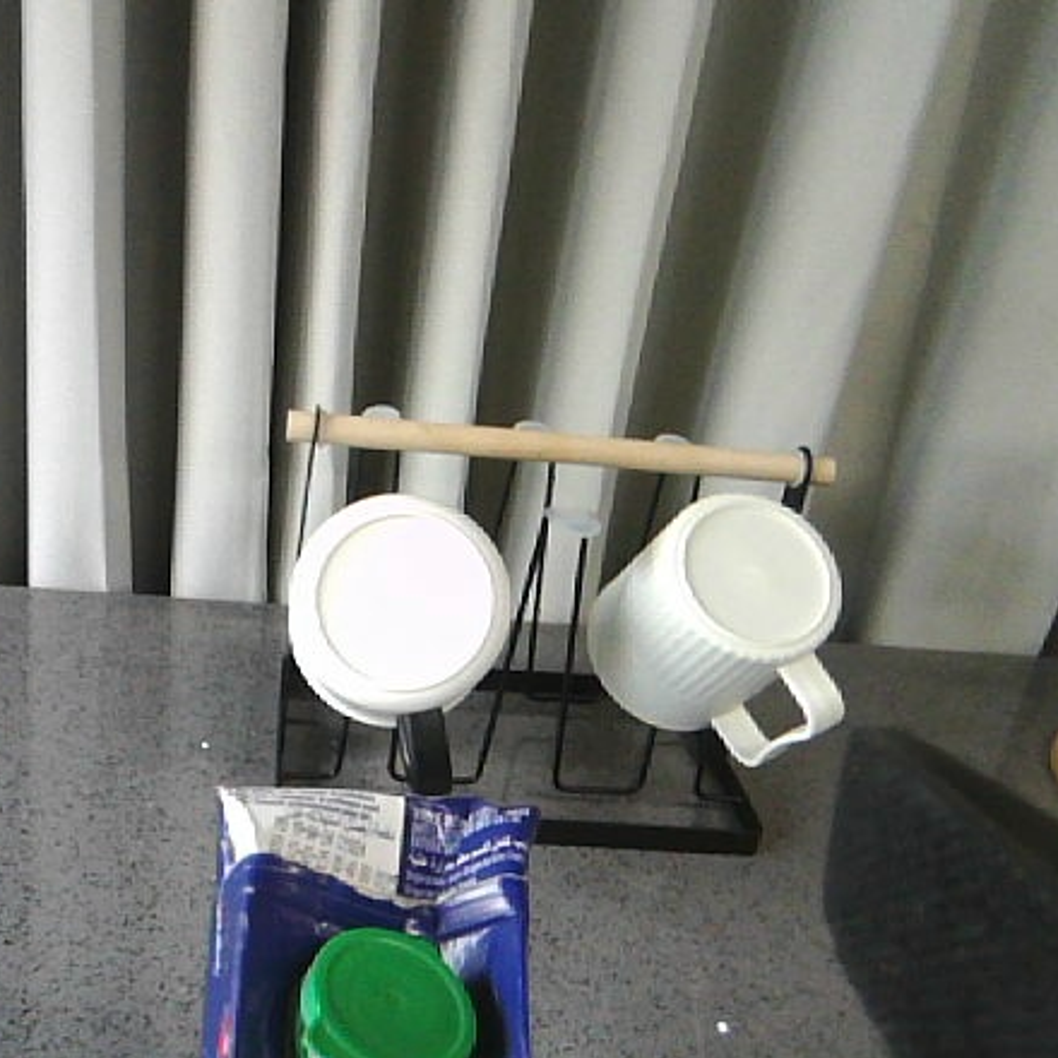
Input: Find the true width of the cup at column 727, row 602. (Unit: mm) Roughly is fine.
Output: 100
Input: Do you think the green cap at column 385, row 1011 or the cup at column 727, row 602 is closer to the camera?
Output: green cap
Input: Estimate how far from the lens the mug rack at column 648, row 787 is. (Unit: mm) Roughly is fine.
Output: 582
